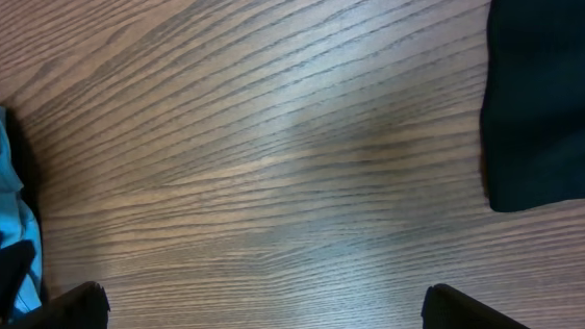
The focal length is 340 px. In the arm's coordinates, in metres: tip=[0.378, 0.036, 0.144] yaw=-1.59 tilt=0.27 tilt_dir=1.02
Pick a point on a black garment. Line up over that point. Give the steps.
Black garment: pixel (541, 107)
Spot straight below the gripper: (316, 166)
Gap right in the picture ≈ 0.126 m
Gap up in the picture ≈ 0.043 m
Picture right, in the arm's axes = (cos(yaw), sin(yaw)) = (cos(-1.59), sin(-1.59)) = (-0.019, -1.000)
Picture up, in the arm's axes = (-sin(yaw), cos(yaw)) = (1.000, -0.019)
Move = gap right × picture right + gap up × picture up = 0.126 × (-0.019, -1.000) + 0.043 × (1.000, -0.019) = (0.041, -0.127) m
Target = tip + move = (0.378, 0.036) + (0.041, -0.127) = (0.419, -0.091) m
Length of the move = √(0.041² + (-0.127)²) = 0.133 m
Already lined up (within 0.02 m)? 0.133 ≥ 0.02, so no
